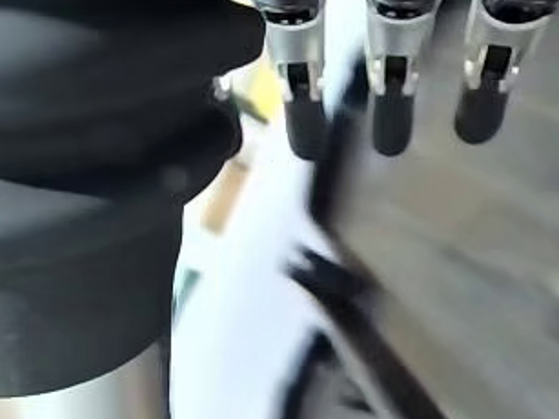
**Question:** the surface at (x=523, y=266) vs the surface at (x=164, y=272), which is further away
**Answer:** The surface at (x=523, y=266)

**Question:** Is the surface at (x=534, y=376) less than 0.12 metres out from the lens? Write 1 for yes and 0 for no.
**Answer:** 0

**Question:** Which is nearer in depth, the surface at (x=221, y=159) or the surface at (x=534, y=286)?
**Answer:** The surface at (x=221, y=159)

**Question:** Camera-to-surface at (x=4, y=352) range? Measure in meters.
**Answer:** 0.066 metres

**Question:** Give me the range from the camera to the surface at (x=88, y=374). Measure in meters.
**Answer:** 0.071 metres

